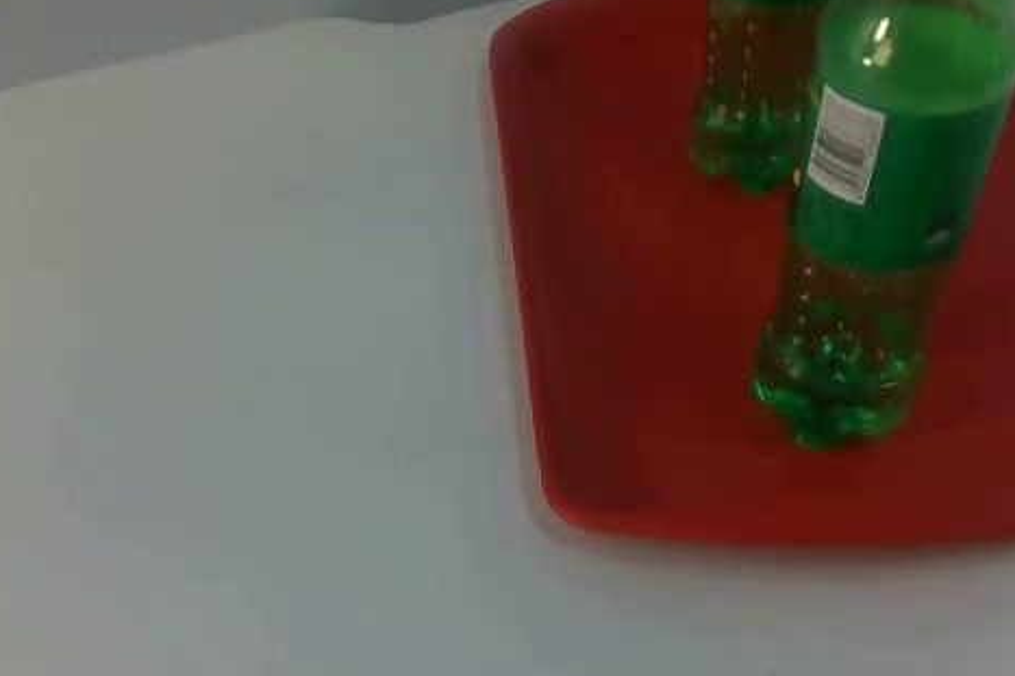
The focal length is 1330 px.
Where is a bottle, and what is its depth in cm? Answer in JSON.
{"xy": [922, 42], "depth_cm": 39.2}
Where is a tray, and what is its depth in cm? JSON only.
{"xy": [648, 264], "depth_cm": 58.9}
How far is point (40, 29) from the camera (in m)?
0.70
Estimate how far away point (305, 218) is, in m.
0.63
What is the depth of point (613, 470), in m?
0.51
